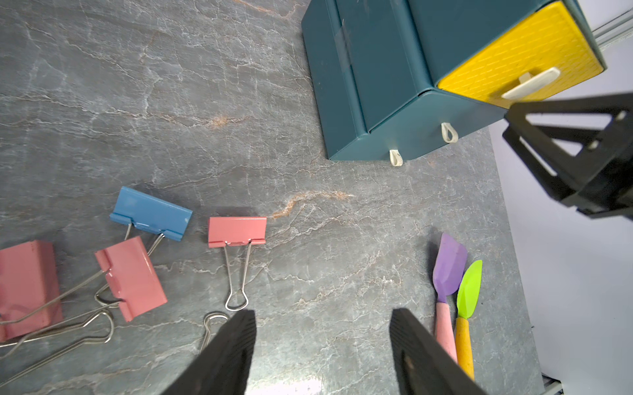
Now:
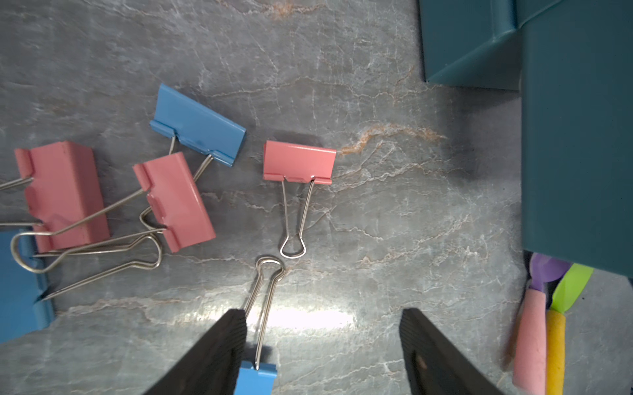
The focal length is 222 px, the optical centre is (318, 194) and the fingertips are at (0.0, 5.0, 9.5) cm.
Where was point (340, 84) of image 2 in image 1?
[268, 167]
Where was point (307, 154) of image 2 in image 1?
[244, 223]
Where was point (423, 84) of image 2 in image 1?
[330, 161]
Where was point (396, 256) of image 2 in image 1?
[326, 294]
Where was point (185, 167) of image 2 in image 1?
[141, 247]
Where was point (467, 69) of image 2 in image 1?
[354, 151]
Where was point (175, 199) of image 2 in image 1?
[131, 274]
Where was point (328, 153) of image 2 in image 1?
[261, 219]
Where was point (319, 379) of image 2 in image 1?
out of view
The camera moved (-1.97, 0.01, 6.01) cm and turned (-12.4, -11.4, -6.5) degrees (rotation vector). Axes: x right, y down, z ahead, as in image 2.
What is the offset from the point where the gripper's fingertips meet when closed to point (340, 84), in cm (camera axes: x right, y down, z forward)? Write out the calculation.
Match in image 1: (268, 167)
Lens distortion: small, but non-square pixels can throw off triangulation
Depth by eye ≈ 18.7 cm
Right of the camera ≈ 1.9 cm
Down from the camera ≈ -8.7 cm
From the fingertips = (right, down, depth) - fingertips = (1.9, -8.7, 18.7) - (0.0, 5.0, 9.5) = (1.9, -13.7, 9.2) cm
Would the fingertips close on that exact spot? no
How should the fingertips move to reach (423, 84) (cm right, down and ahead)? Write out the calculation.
Match in image 1: (330, 161)
Lens distortion: small
Corrected for the turn = (330, 161) rotated by (12.4, 11.4, 6.5) degrees = (385, 112)
Shift in x = 385 - 423 = -38 px
Pixels from centre = 385 - 318 = 67 px
Depth = (focal length × move right - pixels from centre × move ahead) / shift = (222 × (-1.97) - 67 × 6.01) / (-38) = (-437.34 - 402.67) / (-38) = -840.01 / (-38) = 22.1 cm
Right of the camera ≈ 10.5 cm
Down from the camera ≈ -10.3 cm
From the fingertips = (right, down, depth) - fingertips = (10.5, -10.3, 22.1) - (0.0, 5.0, 9.5) = (10.5, -15.3, 12.6) cm
Would the fingertips close on that exact spot? no
